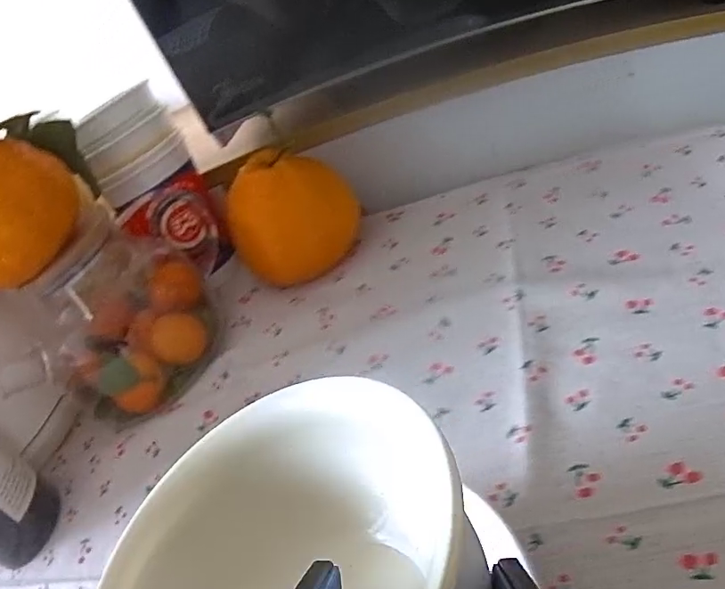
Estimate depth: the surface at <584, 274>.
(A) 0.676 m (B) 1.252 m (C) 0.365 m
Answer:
C
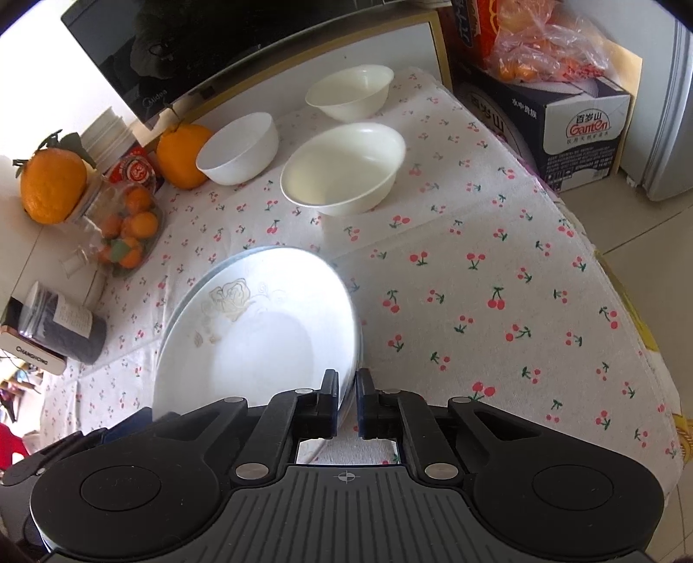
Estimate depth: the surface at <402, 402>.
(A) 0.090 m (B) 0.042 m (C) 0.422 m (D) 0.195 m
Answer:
A
